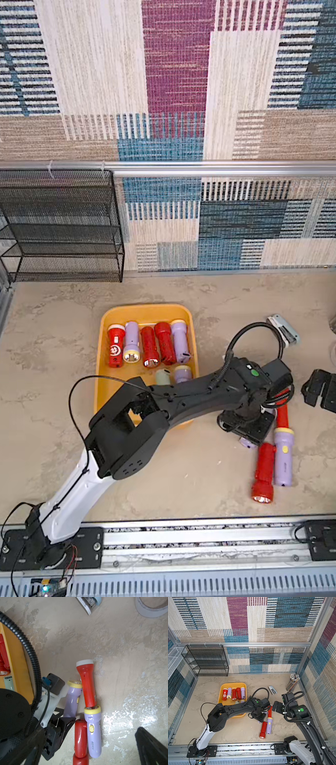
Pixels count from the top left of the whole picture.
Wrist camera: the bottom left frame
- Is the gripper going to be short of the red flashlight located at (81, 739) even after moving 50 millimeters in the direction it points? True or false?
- True
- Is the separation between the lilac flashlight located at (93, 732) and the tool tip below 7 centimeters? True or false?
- False
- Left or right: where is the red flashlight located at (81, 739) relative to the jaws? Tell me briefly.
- In this image, the red flashlight located at (81, 739) sits on the gripper's left.
